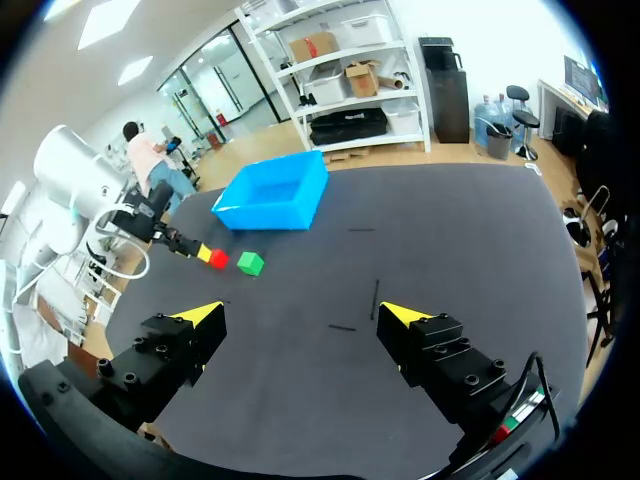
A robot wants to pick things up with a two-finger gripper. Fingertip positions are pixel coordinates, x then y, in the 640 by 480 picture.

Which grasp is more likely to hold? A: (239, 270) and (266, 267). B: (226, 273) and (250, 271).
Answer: A

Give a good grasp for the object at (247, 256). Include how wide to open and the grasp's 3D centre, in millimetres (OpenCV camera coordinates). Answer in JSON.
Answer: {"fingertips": [[235, 278], [274, 255]], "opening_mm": 87, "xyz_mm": [-98, 62, 370]}

